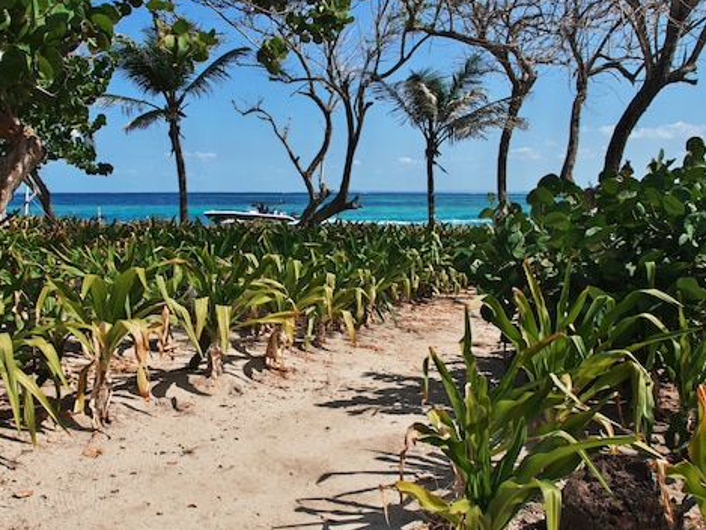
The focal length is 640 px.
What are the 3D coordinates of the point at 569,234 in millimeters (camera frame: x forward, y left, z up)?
(3530, -1166, 168)

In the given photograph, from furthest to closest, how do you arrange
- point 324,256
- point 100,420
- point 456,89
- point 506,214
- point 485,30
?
point 456,89 → point 485,30 → point 324,256 → point 506,214 → point 100,420

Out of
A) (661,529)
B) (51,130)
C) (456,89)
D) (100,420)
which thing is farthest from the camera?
(456,89)

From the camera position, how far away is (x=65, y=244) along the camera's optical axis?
7.40 meters

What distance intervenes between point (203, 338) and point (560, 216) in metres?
2.23

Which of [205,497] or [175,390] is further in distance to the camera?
[175,390]

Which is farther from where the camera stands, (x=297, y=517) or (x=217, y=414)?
(x=217, y=414)

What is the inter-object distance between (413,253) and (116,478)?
5678mm

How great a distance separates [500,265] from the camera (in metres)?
3.86

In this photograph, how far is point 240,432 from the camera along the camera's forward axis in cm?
324

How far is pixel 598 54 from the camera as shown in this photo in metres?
9.45

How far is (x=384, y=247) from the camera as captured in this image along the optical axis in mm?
7388

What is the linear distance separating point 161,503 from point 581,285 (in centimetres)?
250

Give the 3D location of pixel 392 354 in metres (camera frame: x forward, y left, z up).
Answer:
(5.03, -0.30, -0.69)

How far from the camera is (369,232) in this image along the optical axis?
891 cm

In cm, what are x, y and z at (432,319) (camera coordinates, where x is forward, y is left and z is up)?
(673, -82, -57)

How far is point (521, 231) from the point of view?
3760mm

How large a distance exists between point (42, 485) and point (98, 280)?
1.08m

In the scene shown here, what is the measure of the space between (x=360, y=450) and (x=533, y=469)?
127 centimetres

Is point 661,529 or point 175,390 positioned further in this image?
point 175,390

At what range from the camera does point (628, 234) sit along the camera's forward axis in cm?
366

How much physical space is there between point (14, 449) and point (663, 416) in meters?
3.26

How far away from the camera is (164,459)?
2.89 metres
